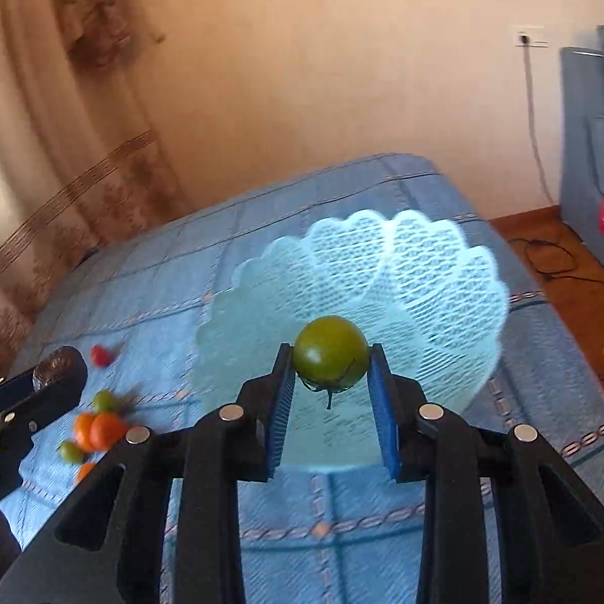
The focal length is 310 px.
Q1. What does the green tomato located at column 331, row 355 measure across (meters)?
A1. 0.030 metres

